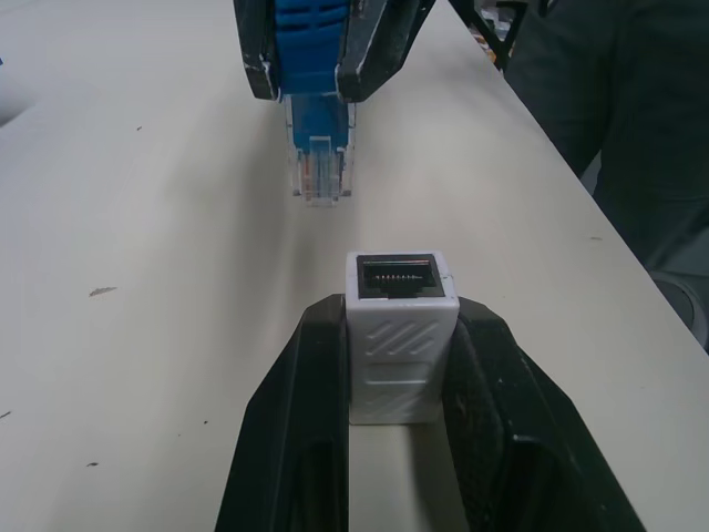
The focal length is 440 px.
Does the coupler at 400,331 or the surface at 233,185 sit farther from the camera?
The surface at 233,185
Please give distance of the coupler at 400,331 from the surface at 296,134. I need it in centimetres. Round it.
4 cm
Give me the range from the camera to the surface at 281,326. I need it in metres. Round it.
0.11 m
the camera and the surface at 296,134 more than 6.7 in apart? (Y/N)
N
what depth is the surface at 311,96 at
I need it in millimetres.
84 mm
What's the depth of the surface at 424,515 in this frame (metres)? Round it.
0.08 m
